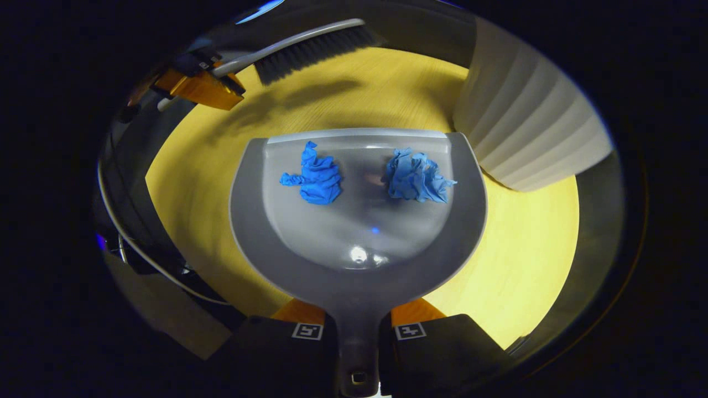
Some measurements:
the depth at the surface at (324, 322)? 7.4 centimeters
